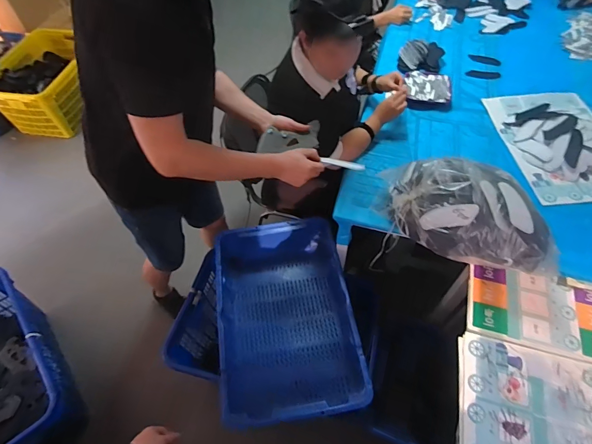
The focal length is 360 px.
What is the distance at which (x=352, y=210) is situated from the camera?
1.154 metres

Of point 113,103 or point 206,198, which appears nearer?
point 113,103

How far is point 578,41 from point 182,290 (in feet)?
7.429

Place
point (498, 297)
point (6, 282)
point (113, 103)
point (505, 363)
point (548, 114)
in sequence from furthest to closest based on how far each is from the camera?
point (6, 282) > point (548, 114) > point (498, 297) > point (505, 363) > point (113, 103)

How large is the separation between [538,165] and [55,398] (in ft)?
6.155

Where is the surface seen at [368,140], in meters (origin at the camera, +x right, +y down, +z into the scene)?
(0.260, -0.295, 1.305)

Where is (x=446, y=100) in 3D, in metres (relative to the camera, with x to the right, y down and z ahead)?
(0.592, -0.478, 1.429)

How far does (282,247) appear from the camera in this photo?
146.9 cm

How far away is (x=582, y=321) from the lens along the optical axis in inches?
37.95

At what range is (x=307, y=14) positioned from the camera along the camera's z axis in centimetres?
104.3

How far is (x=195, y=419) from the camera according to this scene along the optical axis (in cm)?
144.5

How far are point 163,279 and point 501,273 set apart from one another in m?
1.255

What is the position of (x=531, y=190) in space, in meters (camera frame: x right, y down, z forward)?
(0.776, -0.103, 1.193)

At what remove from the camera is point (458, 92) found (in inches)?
59.34

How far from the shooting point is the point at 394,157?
1.313 meters

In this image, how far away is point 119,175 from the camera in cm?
98.4

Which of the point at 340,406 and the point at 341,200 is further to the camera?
the point at 341,200

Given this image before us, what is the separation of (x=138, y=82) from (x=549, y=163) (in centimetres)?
131.7

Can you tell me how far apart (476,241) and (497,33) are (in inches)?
57.62

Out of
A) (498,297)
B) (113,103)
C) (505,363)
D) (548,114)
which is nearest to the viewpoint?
(113,103)

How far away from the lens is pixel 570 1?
194.7cm

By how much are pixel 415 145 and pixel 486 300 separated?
0.615 meters

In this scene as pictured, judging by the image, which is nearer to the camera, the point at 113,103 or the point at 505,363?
the point at 113,103
